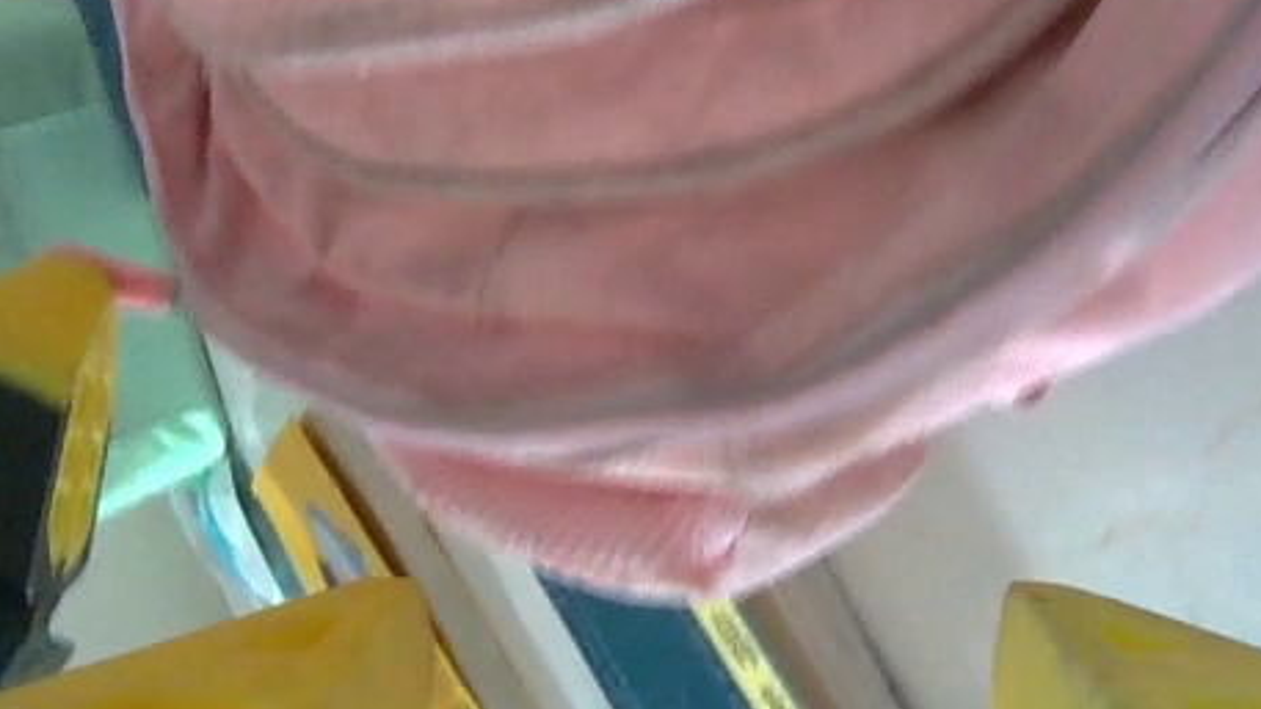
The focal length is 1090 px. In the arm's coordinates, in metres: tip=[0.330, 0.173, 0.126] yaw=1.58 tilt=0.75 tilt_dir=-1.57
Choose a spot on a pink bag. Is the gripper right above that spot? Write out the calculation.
Pink bag: at (718, 31)
Where the gripper would land: (1209, 229)
Error right in the picture ≈ -0.058 m
Error up in the picture ≈ 0.030 m
Picture right, in the arm's axes = (cos(yaw), sin(yaw)) = (cos(1.58), sin(1.58)) = (-0.009, 1.000)
Picture up, in the arm's axes = (-sin(yaw), cos(yaw)) = (-1.000, -0.009)
Move = error right × picture right + error up × picture up = -0.058 × (-0.009, 1.000) + 0.030 × (-1.000, -0.009) = (-0.029, -0.058) m
New position = tip + move = (0.330, 0.173) + (-0.029, -0.058) = (0.301, 0.115) m
Distance to move = √((-0.029)² + (-0.058)²) = 0.065 m
Lined up (within 0.02 m)? 0.065 ≥ 0.02, so no
